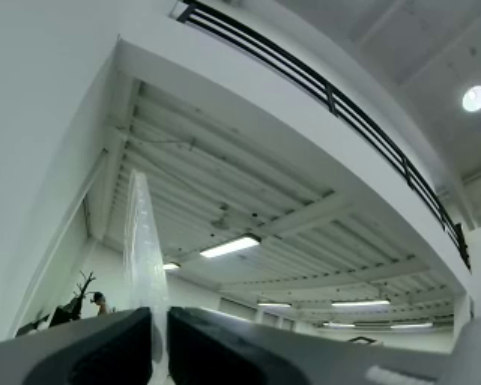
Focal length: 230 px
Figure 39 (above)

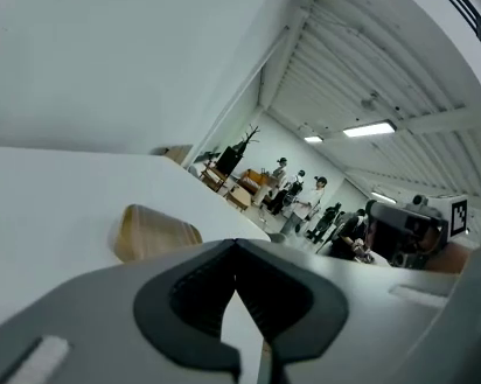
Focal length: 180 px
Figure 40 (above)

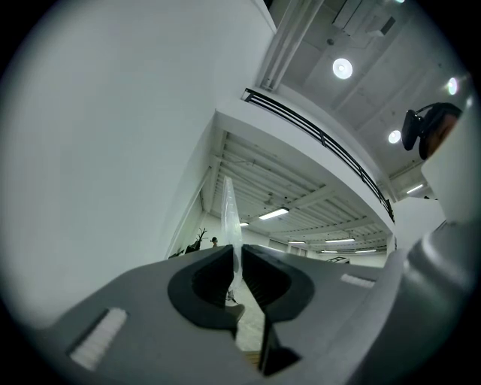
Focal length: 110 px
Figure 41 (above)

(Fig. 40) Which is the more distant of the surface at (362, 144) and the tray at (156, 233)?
The surface at (362, 144).
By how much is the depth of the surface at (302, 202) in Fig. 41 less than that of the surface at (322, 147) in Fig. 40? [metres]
2.2 m.
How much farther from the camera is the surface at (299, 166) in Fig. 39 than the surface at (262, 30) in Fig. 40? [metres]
0.6 m.
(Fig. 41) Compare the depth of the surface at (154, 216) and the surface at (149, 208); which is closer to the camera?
The surface at (149, 208).
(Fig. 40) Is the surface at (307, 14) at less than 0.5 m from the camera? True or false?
False.
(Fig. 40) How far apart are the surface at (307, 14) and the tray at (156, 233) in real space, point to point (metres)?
2.0 m.
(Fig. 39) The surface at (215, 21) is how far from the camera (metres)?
1.8 m.
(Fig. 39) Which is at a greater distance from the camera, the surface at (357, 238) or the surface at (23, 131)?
The surface at (357, 238).
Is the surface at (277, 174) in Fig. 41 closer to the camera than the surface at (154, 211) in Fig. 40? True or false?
False.
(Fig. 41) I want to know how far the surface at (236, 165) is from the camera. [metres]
2.1 m.
